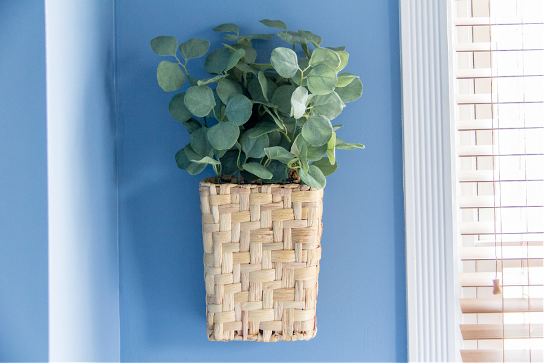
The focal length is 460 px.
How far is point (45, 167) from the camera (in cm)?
76.8
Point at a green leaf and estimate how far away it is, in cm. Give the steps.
Pixel: (317, 130)
Opposite edges: (309, 143), (325, 117)
Size in pixels = √((325 − 309)² + (143 − 117)²) = 31 px
Actual size ≈ 5.5 cm
Distance = focal length × actual size / size in pixels = 460 × 5.5 / 31 = 81.6 cm
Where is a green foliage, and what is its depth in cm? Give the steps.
Pixel: (259, 104)
Opposite edges: (159, 85), (362, 146)
Size in pixels = √((362 − 159)² + (146 − 85)²) = 212 px
Actual size ≈ 42.1 cm
Distance = focal length × actual size / size in pixels = 460 × 42.1 / 212 = 91.3 cm
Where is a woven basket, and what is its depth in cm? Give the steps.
Pixel: (260, 261)
Opposite edges: (259, 186), (263, 340)
Size in pixels = √((263 − 259)² + (340 − 186)²) = 154 px
Actual size ≈ 31.5 cm
Distance = focal length × actual size / size in pixels = 460 × 31.5 / 154 = 94.1 cm
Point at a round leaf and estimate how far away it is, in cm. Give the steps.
Pixel: (325, 58)
Opposite edges: (311, 56), (340, 60)
Size in pixels = √((340 − 311)² + (60 − 56)²) = 29 px
Actual size ≈ 5.3 cm
Distance = focal length × actual size / size in pixels = 460 × 5.3 / 29 = 84.1 cm
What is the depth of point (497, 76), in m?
1.08
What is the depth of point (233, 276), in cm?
93.9
